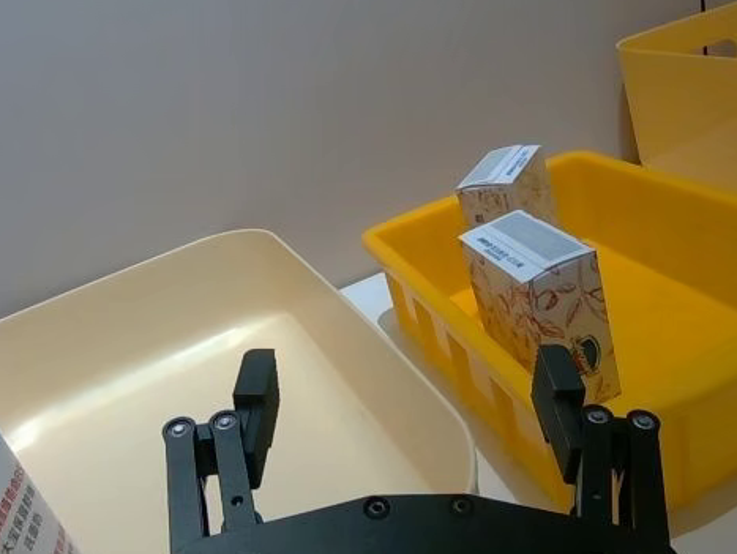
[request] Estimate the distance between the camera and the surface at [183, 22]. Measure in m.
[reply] About 0.409 metres
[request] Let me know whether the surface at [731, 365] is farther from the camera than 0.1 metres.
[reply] Yes
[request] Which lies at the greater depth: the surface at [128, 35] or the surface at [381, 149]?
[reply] The surface at [381, 149]
